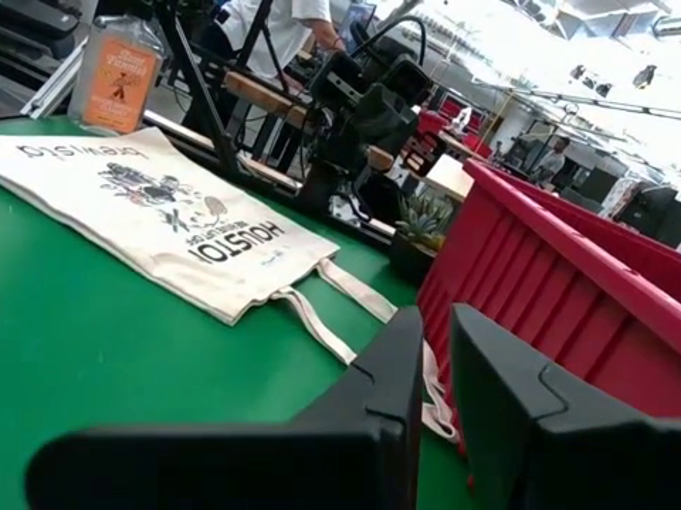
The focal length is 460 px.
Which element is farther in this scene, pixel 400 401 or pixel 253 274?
pixel 253 274

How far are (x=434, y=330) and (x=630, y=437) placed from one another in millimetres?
503

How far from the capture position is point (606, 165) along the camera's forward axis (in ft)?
16.267

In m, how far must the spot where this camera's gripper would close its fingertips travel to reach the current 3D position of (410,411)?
0.042

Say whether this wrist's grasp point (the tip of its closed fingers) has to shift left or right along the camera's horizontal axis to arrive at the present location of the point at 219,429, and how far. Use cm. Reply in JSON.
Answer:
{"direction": "left", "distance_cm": 3.0}

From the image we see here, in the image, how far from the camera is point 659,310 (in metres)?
0.218

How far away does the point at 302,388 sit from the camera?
1.228ft

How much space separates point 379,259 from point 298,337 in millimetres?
336

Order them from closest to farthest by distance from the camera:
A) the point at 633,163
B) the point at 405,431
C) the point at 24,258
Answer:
the point at 405,431
the point at 24,258
the point at 633,163

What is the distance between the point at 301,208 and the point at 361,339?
0.341 meters

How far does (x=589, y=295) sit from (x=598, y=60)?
19.766 feet

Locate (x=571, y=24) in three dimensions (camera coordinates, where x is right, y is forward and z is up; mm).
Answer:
(2654, 5049, 2661)

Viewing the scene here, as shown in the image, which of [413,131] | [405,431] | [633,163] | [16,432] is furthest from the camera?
[633,163]

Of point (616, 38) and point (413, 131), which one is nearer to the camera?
point (413, 131)

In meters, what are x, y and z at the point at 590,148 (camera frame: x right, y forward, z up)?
(2.921, 5.104, 1.252)

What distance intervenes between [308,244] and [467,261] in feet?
0.750

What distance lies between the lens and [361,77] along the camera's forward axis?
569mm

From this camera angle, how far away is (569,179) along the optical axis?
500.5 centimetres

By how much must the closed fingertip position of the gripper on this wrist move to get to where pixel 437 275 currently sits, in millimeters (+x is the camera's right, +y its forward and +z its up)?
(104, 474, -7)

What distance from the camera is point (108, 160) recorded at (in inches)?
23.46

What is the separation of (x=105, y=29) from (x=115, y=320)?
45.5 centimetres

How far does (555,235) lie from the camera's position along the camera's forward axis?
0.331 m

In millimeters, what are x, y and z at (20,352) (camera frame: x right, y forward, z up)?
(-189, 291, -58)

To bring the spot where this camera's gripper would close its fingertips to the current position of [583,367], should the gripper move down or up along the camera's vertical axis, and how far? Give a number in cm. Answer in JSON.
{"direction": "down", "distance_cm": 5.2}

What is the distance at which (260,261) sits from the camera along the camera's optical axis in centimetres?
53.5

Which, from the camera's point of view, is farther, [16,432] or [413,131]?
[413,131]

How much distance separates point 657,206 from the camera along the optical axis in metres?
4.461
